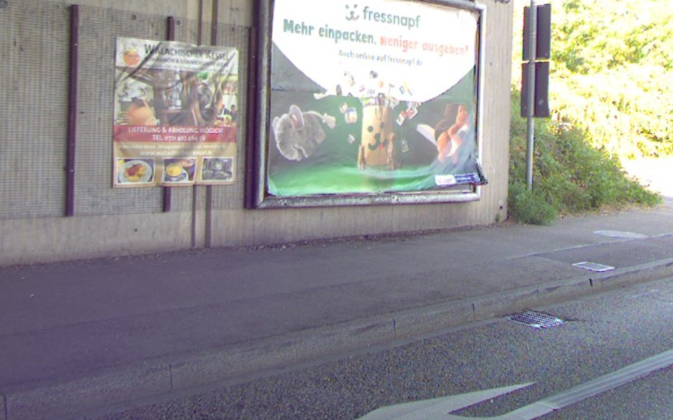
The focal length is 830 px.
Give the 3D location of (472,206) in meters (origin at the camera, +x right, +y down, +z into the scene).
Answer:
(1.97, -0.05, 11.96)

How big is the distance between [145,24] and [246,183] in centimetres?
207

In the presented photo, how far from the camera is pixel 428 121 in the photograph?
11053mm

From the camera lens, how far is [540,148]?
16508 mm

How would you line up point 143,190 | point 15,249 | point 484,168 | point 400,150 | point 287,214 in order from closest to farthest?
1. point 15,249
2. point 143,190
3. point 287,214
4. point 400,150
5. point 484,168

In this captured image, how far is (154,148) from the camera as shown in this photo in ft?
28.4

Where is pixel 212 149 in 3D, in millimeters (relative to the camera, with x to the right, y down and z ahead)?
(-1362, -646, 9124)

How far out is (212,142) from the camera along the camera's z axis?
9.09 metres

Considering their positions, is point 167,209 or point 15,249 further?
point 167,209

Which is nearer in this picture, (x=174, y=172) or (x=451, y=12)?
(x=174, y=172)

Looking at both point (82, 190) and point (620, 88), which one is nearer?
point (82, 190)

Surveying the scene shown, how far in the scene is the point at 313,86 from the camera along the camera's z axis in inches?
384

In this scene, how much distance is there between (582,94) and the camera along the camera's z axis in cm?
4855

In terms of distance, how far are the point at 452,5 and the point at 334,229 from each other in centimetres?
346

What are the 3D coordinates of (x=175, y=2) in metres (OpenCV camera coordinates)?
(-1.72, -2.13, 8.67)

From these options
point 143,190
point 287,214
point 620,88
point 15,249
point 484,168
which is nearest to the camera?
point 15,249

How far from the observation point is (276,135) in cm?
950

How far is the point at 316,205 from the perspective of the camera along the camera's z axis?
33.2 ft

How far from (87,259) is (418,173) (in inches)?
182

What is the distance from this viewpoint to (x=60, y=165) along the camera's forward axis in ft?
26.4

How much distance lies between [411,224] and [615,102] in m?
41.0

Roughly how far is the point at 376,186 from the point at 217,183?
230cm

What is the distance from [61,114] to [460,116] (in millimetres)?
5648
